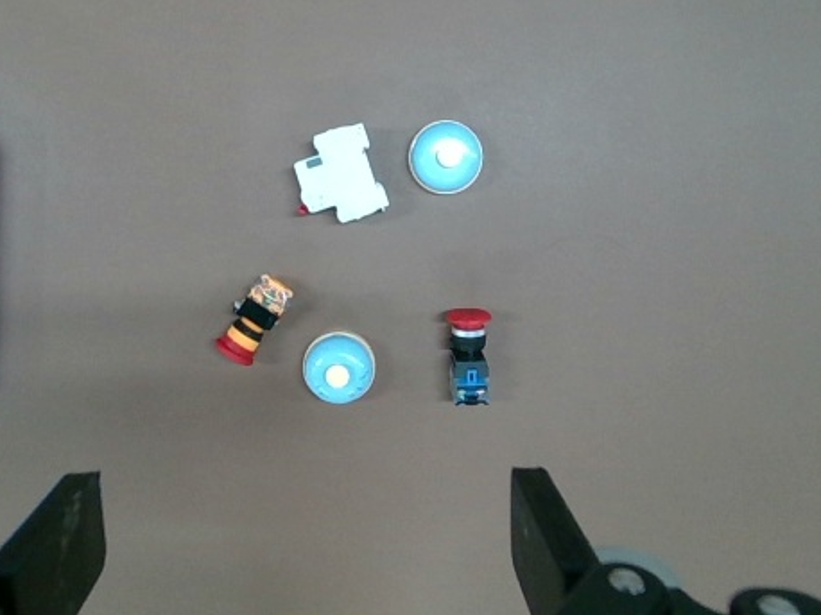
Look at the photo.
how much to nudge the hand left or right for the red-capped button
A. 111 mm to the right B. 111 mm to the left

A

Would moving the gripper 900 mm in its pointing direction leave it still before the red-capped button?
A. Yes B. No

B

